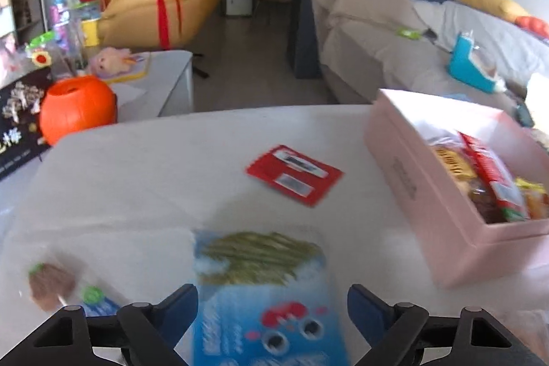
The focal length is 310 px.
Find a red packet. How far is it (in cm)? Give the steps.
Pixel: (303, 178)
Edge pixels: (261, 156), (328, 190)
Apparent size = sqrt((328 - 261)^2 + (190 - 156)^2) = 75 px
True size ≈ 7.2 cm
Distance from the camera = focal length * true size / apparent size = 310 * 7.2 / 75 = 29.8 cm
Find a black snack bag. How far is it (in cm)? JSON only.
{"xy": [11, 116], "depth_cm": 41.9}
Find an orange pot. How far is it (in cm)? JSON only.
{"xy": [76, 104], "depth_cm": 42.2}
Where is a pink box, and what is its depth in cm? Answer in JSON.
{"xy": [463, 250], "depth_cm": 17.7}
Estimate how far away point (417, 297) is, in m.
0.200
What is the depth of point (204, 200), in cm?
25.8
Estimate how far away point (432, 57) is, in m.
0.969
